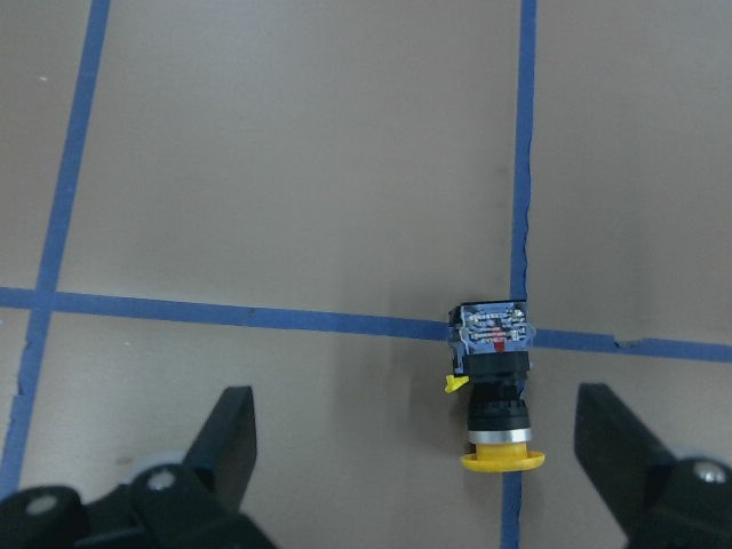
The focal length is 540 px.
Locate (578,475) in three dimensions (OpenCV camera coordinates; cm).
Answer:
(10.3, 10.3, 27.2)

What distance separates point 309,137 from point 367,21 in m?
0.078

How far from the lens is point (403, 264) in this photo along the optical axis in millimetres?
282

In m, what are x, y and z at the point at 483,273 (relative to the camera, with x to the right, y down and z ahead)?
(0.057, 0.001, 0.285)

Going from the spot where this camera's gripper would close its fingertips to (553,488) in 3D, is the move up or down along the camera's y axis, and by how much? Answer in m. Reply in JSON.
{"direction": "down", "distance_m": 0.071}

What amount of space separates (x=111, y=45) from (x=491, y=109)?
21.0cm

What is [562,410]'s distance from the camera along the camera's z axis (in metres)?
0.277

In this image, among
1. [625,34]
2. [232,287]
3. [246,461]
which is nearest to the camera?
[246,461]

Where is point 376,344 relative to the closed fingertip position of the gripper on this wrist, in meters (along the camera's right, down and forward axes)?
(-0.011, -0.002, 0.114)

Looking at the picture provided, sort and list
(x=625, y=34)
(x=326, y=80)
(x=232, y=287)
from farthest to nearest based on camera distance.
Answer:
(x=625, y=34) > (x=326, y=80) > (x=232, y=287)

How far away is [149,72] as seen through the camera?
28.6cm

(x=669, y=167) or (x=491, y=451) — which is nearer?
(x=491, y=451)

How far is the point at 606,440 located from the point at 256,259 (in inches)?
7.67

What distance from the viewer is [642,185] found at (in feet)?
0.996

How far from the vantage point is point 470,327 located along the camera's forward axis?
0.253 metres

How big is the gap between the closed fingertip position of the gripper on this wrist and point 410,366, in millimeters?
115

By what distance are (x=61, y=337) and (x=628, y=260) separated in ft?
0.974

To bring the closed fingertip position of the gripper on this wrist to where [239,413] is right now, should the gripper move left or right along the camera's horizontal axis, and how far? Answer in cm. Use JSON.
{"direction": "left", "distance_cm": 4.5}

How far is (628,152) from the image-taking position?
1.005 ft

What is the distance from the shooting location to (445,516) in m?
0.262

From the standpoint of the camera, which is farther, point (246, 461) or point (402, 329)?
point (402, 329)

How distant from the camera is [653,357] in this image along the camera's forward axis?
287 millimetres

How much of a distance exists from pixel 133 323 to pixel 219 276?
0.154 feet

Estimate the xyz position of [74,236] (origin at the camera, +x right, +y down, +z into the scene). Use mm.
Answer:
(-151, -18, 268)

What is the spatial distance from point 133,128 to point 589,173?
0.249 metres

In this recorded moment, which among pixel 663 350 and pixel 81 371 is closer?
pixel 81 371

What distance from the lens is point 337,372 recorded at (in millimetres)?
269
